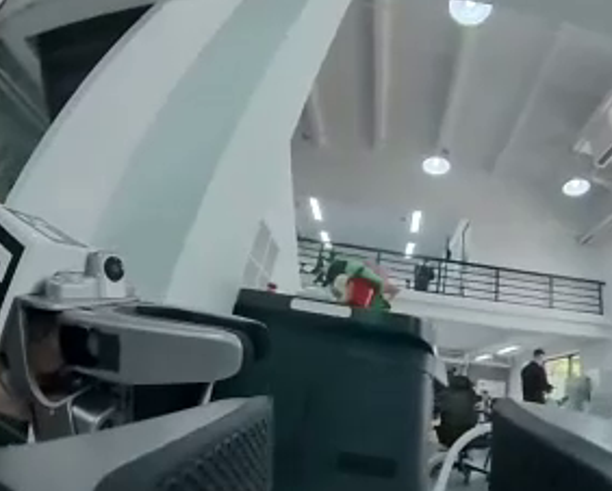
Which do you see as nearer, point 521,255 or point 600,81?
point 600,81

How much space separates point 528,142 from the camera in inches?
193.96

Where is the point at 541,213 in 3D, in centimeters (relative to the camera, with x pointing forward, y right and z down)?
(549.4, 467.1, -62.8)

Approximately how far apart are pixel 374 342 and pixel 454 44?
17.229ft

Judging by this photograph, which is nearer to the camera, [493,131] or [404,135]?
[493,131]

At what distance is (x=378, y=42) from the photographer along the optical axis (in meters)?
4.60

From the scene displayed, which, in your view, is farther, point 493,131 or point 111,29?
point 493,131

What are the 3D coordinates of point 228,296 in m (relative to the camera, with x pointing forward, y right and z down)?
(0.708, -0.166, 0.109)

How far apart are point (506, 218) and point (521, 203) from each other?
19.17 inches

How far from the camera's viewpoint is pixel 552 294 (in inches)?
190.36

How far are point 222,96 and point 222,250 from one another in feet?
1.07

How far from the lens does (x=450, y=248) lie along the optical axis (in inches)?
243.56

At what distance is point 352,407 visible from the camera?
65.1 cm

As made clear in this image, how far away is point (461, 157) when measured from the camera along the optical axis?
596.6 centimetres

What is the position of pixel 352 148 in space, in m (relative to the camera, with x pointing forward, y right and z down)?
(7.029, 0.992, -2.140)

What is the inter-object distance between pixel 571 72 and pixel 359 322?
5.41 m

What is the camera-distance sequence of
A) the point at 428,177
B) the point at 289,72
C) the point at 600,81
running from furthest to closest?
the point at 428,177 → the point at 600,81 → the point at 289,72

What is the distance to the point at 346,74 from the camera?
18.047 ft

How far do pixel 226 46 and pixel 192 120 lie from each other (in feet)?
0.85

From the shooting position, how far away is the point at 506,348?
5.67 metres

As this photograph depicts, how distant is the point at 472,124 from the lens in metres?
5.22

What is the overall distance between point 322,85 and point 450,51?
8.043 ft

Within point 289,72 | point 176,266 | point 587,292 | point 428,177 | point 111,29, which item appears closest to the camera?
point 176,266
